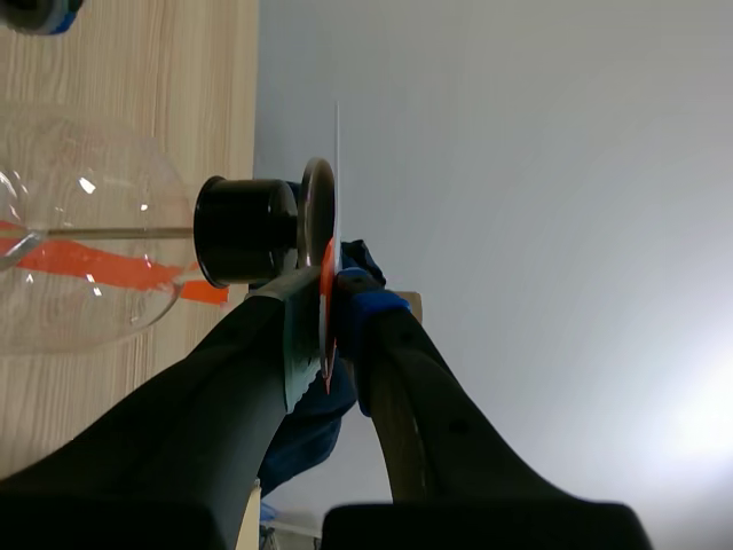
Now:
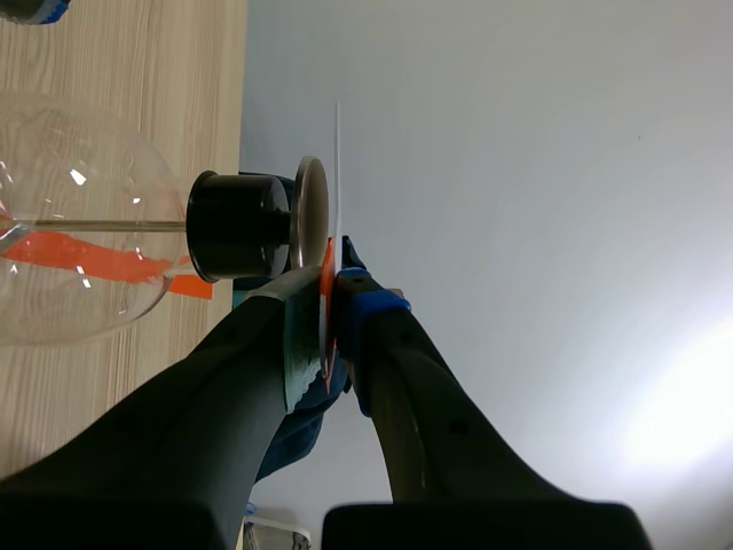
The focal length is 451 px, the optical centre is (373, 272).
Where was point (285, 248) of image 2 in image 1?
[294, 252]
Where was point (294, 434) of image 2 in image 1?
[314, 439]
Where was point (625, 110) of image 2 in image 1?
[642, 104]
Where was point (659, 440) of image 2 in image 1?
[686, 442]
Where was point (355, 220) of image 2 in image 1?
[369, 223]
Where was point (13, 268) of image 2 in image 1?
[28, 278]
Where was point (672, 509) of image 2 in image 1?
[703, 513]
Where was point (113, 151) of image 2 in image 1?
[126, 160]
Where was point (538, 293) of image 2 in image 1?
[557, 293]
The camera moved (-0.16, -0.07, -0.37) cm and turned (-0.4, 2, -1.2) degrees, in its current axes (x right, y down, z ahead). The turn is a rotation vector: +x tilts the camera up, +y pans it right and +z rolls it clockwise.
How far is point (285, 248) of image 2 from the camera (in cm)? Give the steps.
In image 1: (294, 252)
Lens distortion: small
With the camera's turn undone = (294, 252) rotated by (0.4, -2, 1.2) degrees = (278, 247)
Shift in x = 278 - 285 = -7 px, too small to triangulate
Estimated depth ≈ 15.1 cm
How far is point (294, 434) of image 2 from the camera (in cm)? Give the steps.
In image 1: (314, 439)
Lens distortion: small
With the camera's turn undone = (314, 439) rotated by (0.4, -2, 1.2) degrees = (295, 435)
Shift in x = 295 - 294 = 1 px, too small to triangulate
Estimated depth ≈ 62.1 cm
